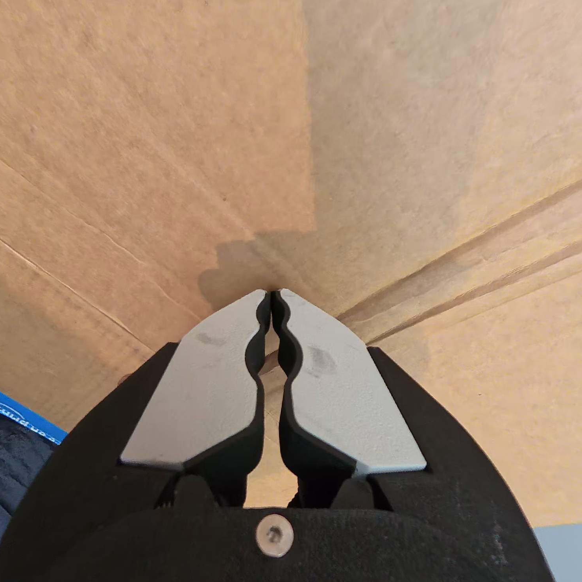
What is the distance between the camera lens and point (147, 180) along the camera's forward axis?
0.415 feet

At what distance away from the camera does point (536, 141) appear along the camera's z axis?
0.103m

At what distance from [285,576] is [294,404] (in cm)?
3.5

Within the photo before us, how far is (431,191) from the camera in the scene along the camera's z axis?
0.114m

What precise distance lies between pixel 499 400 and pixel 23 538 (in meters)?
0.184

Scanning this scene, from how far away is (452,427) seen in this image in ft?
0.235

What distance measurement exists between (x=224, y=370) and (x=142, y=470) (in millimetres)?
31

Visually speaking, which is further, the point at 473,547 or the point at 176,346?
the point at 176,346

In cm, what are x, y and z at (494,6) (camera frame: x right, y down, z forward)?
(5.1, -7.1, 8.9)

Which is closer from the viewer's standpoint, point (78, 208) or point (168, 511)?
point (168, 511)

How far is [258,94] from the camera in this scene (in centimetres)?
10.5

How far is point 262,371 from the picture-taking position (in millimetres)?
174

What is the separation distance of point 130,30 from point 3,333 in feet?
0.704

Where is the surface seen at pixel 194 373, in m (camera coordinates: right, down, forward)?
(-0.026, 0.022, 0.082)

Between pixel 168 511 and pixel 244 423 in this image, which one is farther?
pixel 244 423

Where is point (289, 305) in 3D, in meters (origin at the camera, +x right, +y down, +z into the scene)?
(-0.001, 0.006, 0.114)

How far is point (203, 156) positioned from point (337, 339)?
0.267ft

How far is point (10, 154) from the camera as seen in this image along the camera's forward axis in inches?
5.13

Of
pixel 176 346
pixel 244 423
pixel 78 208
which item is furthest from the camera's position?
pixel 78 208

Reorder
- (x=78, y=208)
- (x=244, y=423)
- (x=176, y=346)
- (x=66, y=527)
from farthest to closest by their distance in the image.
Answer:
(x=78, y=208) > (x=176, y=346) > (x=244, y=423) > (x=66, y=527)

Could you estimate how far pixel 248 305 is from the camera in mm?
113

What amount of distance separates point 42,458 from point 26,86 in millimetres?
387

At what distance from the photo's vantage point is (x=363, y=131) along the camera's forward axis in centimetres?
10.7
